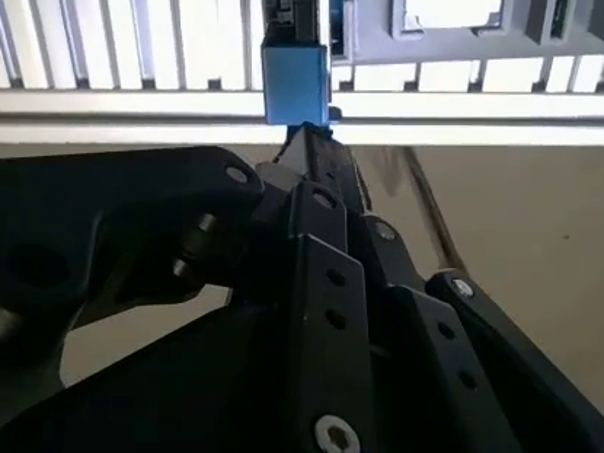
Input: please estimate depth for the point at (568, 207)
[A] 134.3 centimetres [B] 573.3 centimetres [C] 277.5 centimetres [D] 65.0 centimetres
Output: A
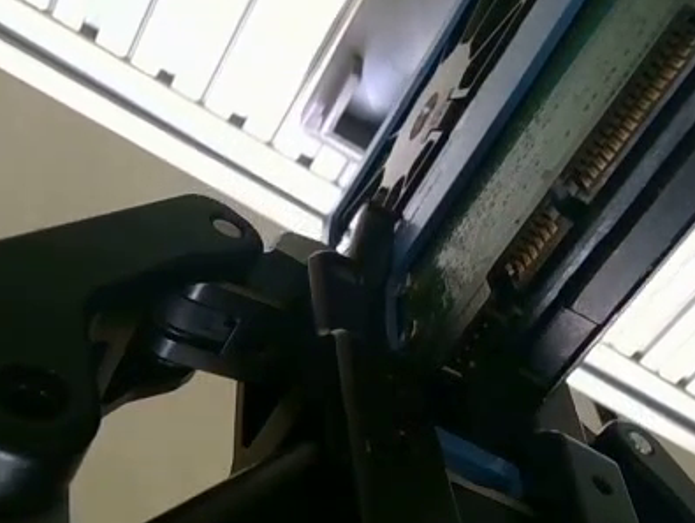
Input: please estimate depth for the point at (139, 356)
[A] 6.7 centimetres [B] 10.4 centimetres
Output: B
